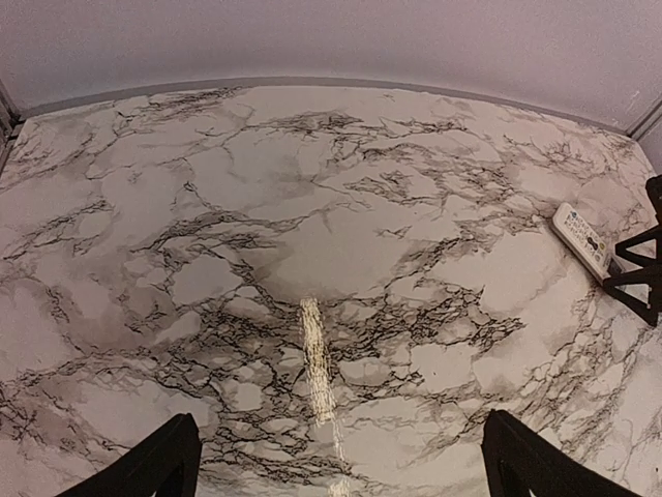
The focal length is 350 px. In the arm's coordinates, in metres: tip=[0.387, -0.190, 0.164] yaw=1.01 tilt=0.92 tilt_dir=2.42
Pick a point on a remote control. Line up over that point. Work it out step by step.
Remote control: at (573, 230)
Spot straight below the gripper: (299, 430)
Gap right in the picture ≈ 0.301 m
Gap up in the picture ≈ 0.183 m
Picture right, in the arm's axes = (cos(yaw), sin(yaw)) = (cos(1.01), sin(1.01)) = (0.532, 0.847)
Picture up, in the arm's axes = (-sin(yaw), cos(yaw)) = (-0.847, 0.532)
Move = gap right * picture right + gap up * picture up = 0.301 * (0.532, 0.847) + 0.183 * (-0.847, 0.532) = (0.005, 0.352) m
Goal = tip + move = (0.387, -0.190) + (0.005, 0.352) = (0.392, 0.162) m
Distance to move = sqrt(0.005^2 + 0.352^2) = 0.352 m
Lined up before the move (within 0.02 m)? 0.352 >= 0.02, so no
